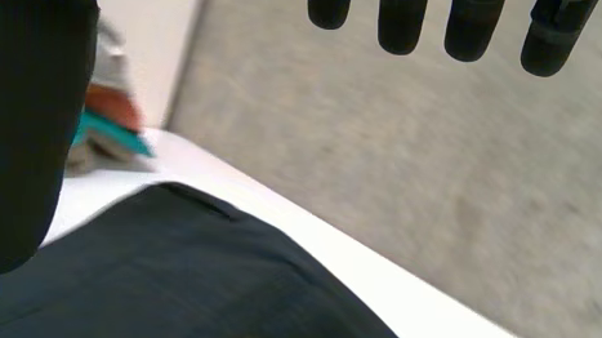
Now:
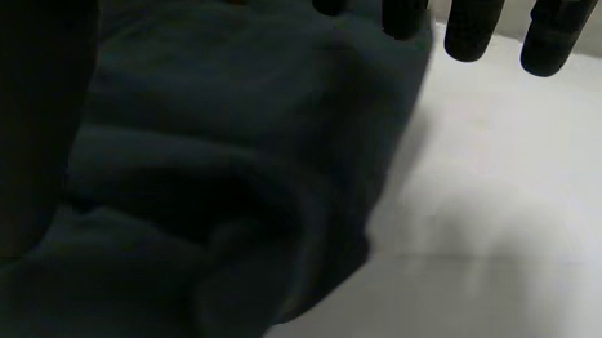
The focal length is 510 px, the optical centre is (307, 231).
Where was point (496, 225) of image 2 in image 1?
out of view
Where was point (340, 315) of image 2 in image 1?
out of view
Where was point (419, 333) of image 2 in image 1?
out of view
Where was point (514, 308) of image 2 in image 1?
out of view
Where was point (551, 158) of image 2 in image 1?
out of view
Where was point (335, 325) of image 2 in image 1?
out of view
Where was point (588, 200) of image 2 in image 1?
out of view
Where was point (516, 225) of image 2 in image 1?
out of view
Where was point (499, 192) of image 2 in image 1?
out of view
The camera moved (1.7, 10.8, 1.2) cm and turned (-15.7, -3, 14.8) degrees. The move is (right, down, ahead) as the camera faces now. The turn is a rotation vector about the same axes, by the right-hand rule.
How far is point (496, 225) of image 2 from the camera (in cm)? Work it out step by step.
In image 1: out of view, so can't triangulate
Depth by eye ≈ 22.3 cm
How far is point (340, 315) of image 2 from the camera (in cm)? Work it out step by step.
In image 1: out of view, so can't triangulate
Depth by eye ≈ 16.6 cm
